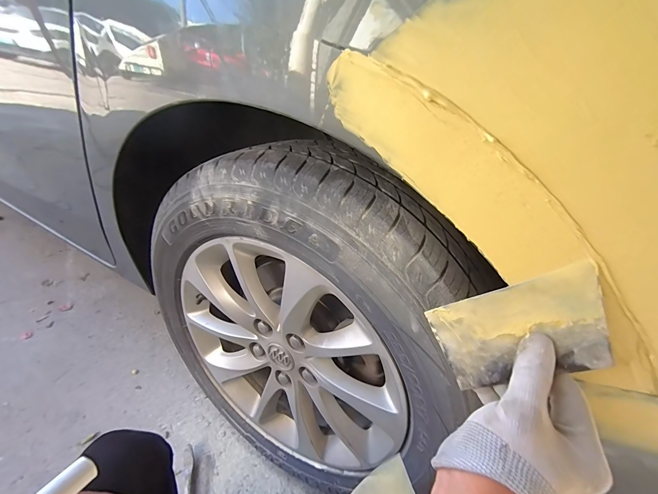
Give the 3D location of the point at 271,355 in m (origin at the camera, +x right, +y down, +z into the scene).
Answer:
(-0.102, 0.194, 0.558)

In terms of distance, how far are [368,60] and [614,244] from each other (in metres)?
0.21

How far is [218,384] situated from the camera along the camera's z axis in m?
0.68

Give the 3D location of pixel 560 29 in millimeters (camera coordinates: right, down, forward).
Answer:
(133, -125, 179)

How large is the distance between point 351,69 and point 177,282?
0.51 meters

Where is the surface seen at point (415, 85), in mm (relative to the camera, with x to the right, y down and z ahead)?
(63, -116, 226)

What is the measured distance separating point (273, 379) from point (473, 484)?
455 mm

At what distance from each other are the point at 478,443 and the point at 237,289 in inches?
17.30

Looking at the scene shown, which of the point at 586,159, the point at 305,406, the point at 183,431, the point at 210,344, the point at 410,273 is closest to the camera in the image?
the point at 586,159

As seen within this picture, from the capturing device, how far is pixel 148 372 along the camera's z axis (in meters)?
0.87

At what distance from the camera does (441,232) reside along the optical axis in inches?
14.76

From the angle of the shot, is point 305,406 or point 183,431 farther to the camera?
point 183,431

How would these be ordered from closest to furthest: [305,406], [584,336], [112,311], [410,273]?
[584,336]
[410,273]
[305,406]
[112,311]

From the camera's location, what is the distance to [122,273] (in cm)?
120.0

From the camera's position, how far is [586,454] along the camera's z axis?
205mm

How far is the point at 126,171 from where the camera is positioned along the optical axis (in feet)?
1.86

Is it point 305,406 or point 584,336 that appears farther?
point 305,406

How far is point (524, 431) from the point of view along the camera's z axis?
0.20 m

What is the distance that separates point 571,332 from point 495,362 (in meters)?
0.06

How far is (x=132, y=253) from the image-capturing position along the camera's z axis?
693 millimetres

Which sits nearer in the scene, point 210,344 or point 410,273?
point 410,273

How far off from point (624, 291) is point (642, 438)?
150mm

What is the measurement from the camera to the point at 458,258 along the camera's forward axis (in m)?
0.36
